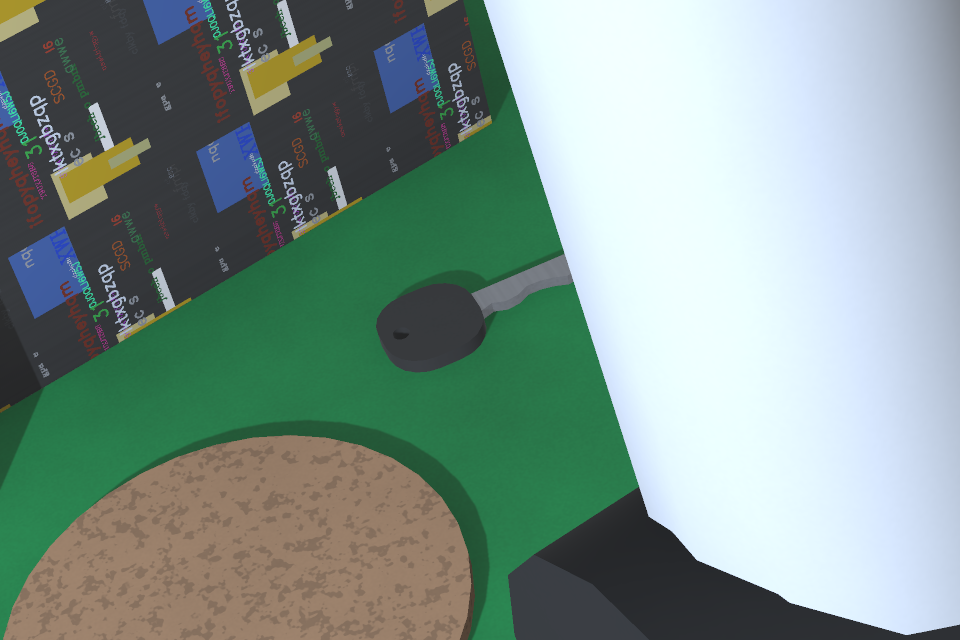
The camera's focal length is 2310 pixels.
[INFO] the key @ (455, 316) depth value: 53 cm.
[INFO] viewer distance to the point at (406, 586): 48 cm.
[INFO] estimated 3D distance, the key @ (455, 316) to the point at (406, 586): 8 cm.
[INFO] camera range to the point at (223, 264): 56 cm.
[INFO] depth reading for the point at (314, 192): 57 cm.
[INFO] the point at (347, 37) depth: 55 cm.
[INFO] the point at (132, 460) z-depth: 53 cm.
